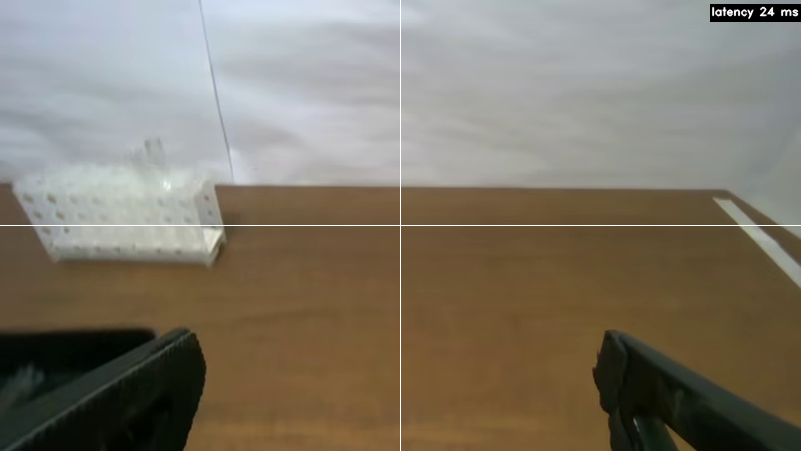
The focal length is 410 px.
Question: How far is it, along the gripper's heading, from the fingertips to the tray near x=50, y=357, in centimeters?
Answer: 15.6 cm

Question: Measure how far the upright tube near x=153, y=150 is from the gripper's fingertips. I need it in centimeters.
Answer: 43.4 cm

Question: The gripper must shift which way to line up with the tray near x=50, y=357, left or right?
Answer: left

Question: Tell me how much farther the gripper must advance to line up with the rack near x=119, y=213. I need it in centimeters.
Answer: 30.1 cm

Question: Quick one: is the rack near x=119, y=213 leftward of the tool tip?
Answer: yes

